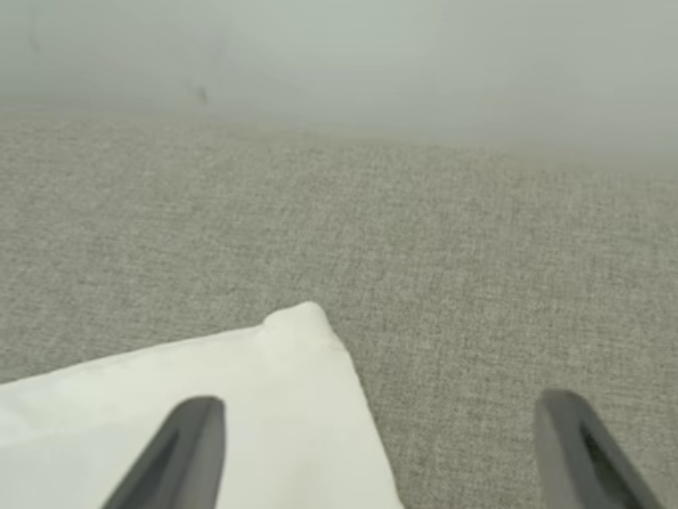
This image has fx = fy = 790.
Of the spot at 308,329 and the spot at 83,80, the more distant from the viewpoint is the spot at 83,80.
Of the spot at 573,142 and the spot at 26,216, the one with the larger depth is the spot at 573,142.
The estimated depth of the spot at 485,83 from the camera is 0.403 m.
Relative to the camera, the spot at 429,302 sits at a depth of 0.215 m.
In camera coordinates, the spot at 346,252 has a depth of 0.233 m.
